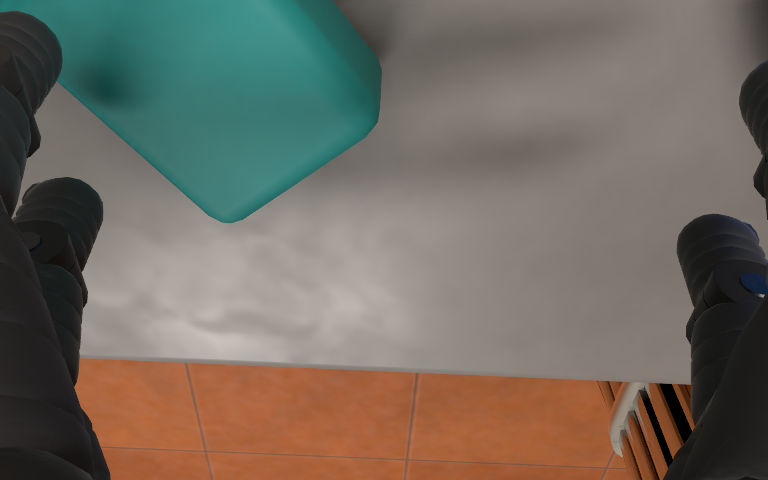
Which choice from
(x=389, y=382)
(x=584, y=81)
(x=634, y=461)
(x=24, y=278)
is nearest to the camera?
(x=24, y=278)

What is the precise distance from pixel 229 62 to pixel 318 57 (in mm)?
21

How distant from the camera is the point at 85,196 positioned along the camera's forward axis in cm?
13.9

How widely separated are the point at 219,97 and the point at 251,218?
7.7 centimetres

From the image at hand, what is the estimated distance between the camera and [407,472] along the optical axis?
1.929 meters

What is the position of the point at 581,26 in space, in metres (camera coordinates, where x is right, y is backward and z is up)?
(0.056, -0.179, 0.061)

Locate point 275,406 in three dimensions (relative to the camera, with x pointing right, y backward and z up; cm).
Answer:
(-29.9, -174.0, -45.9)

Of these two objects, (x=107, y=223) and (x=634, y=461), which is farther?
(x=634, y=461)

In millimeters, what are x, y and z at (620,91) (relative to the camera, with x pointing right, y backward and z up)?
(72, -191, 45)

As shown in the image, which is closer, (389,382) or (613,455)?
(389,382)

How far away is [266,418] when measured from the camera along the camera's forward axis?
1.774 m

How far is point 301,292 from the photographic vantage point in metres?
0.245

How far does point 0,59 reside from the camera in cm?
10.0

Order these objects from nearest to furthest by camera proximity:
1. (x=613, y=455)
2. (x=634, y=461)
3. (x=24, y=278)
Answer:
(x=24, y=278) < (x=634, y=461) < (x=613, y=455)

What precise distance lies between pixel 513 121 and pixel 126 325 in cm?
17.4

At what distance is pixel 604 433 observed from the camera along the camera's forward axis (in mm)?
1789

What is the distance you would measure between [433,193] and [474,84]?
0.135ft

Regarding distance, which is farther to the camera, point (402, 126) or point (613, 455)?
point (613, 455)

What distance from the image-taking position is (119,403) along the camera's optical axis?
1.745 metres

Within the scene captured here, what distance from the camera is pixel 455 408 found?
1731 millimetres

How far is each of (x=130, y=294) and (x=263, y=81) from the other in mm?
135

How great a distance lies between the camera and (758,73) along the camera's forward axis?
0.119m

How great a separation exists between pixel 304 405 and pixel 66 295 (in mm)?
1686
